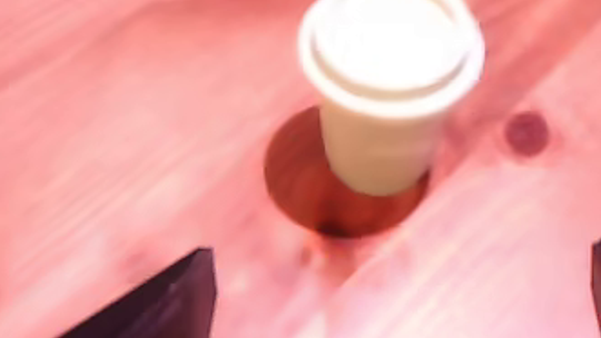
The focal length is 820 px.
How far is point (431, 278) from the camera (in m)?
0.172
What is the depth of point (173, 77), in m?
0.203
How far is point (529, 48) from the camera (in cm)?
21.6
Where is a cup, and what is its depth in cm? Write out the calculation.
Location: (391, 51)
Opposite edges: (321, 98), (484, 52)
Span in pixels = sqrt((484 - 321)**2 + (98 - 52)**2) = 169 px
Actual span ~ 3.3 cm
Distance from the camera = focal length * actual span / span in pixels = 820 * 3.3 / 169 = 16.0 cm
